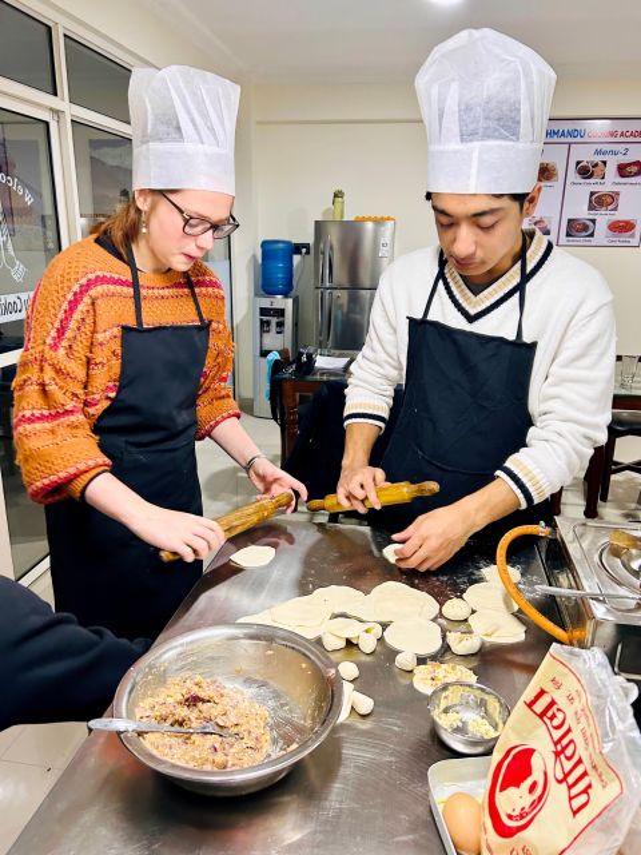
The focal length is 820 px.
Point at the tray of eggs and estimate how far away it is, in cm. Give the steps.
Pixel: (458, 802)
Edges: (458, 854), (460, 758)
Apparent size = sqrt((460 - 458)^2 + (854 - 758)^2) = 96 px
True size ≈ 11.8 cm
Distance from the camera = focal length * true size / apparent size = 820 * 11.8 / 96 = 100.8 cm
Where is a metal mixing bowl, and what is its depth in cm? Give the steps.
Pixel: (253, 672)
Edges: (114, 702), (341, 694)
Apparent size = sqrt((341 - 114)^2 + (702 - 694)^2) = 227 px
True size ≈ 33.1 cm
Distance from the camera = focal length * true size / apparent size = 820 * 33.1 / 227 = 119.6 cm
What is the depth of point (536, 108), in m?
1.523
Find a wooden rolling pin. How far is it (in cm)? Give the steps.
Pixel: (243, 519)
Edges: (160, 557), (291, 494)
Apparent size = sqrt((291 - 160)^2 + (557 - 494)^2) = 145 px
True size ≈ 27.7 cm
Distance from the camera = focal length * true size / apparent size = 820 * 27.7 / 145 = 156.6 cm
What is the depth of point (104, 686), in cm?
119.5
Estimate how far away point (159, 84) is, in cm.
158.1
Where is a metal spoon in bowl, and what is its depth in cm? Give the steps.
Pixel: (154, 727)
Edges: (87, 723), (239, 735)
Apparent size = sqrt((239 - 87)^2 + (735 - 723)^2) = 152 px
True size ≈ 19.1 cm
Distance from the camera = focal length * true size / apparent size = 820 * 19.1 / 152 = 103.0 cm
